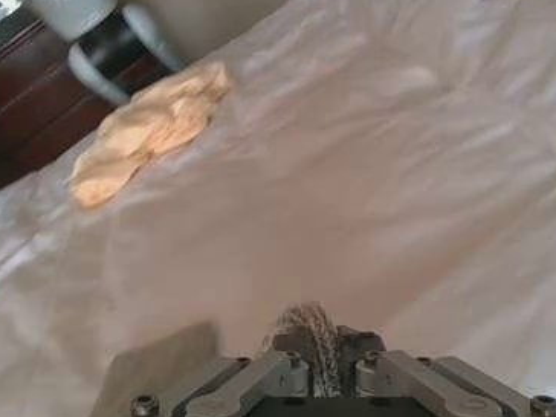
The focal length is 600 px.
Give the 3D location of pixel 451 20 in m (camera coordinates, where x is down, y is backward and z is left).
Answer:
(-0.235, -0.740, -0.217)

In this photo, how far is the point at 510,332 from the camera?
40.5cm

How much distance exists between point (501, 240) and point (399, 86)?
1.164 ft

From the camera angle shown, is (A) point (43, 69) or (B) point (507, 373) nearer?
(B) point (507, 373)

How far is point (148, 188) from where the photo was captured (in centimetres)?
104.6

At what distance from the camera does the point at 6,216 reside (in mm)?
1429

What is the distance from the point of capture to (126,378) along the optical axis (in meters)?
0.62

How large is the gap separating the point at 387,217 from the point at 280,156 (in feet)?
0.92

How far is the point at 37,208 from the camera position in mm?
1321

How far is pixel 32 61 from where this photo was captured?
2.85m

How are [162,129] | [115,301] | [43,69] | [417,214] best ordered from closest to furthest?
[417,214]
[115,301]
[162,129]
[43,69]

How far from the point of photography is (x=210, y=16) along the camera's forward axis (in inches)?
134.22

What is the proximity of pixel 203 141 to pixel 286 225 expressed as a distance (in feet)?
1.52

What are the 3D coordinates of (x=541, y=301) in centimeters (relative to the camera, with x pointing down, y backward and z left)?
(6.5, -40.8, -18.2)

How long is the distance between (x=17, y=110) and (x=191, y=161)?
221.3cm

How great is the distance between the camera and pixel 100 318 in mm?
766

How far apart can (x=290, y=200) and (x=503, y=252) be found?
303 mm

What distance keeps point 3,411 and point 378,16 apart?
2.548 feet

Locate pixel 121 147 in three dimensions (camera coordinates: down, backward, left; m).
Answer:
(-0.117, -1.151, 0.299)

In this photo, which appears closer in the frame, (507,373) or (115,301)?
(507,373)

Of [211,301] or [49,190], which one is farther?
[49,190]

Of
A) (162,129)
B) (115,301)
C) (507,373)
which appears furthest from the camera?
(162,129)

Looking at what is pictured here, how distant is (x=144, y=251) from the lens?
85.1 cm
